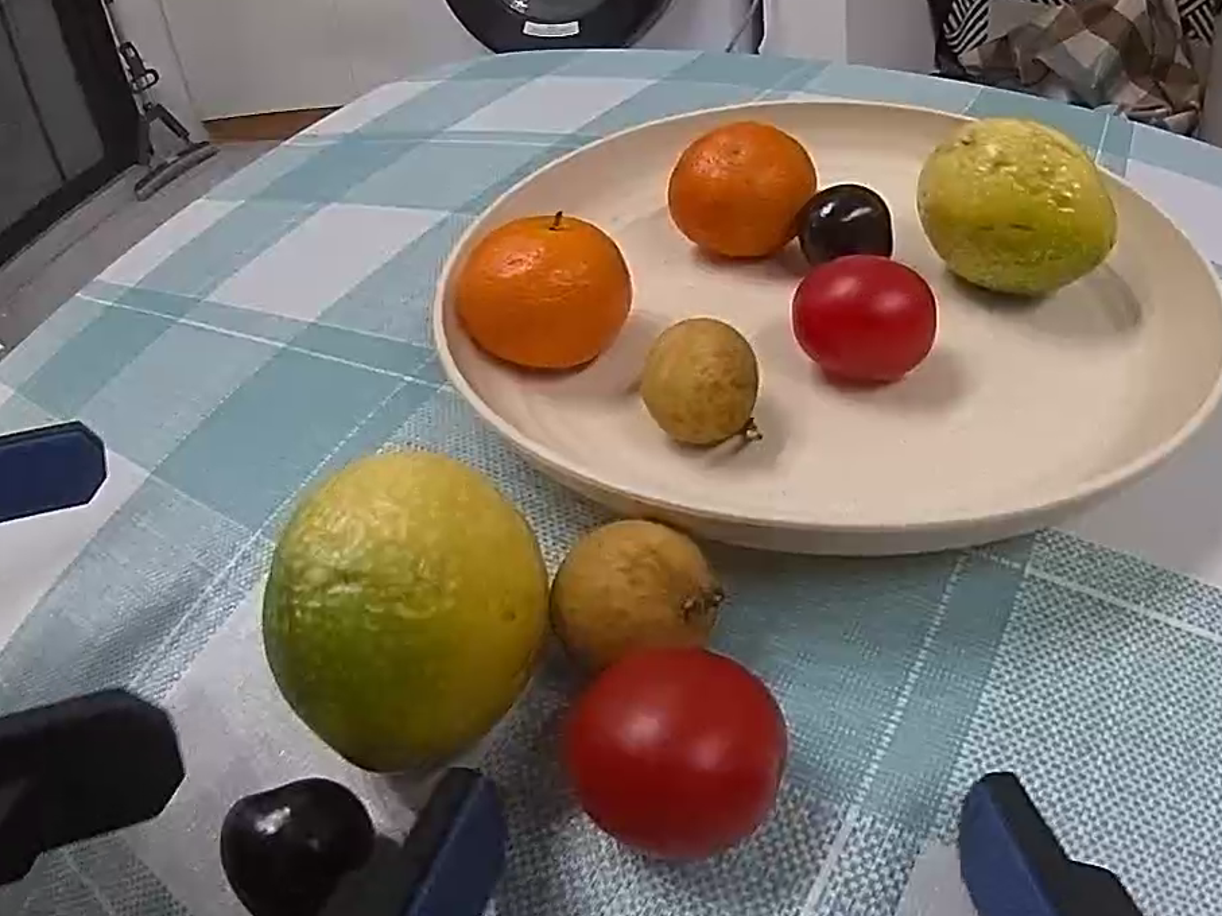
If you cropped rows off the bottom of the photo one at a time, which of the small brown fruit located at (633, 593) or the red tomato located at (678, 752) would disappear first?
the red tomato
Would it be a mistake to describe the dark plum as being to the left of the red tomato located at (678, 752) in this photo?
no
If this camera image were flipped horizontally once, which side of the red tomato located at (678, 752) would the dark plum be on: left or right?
right
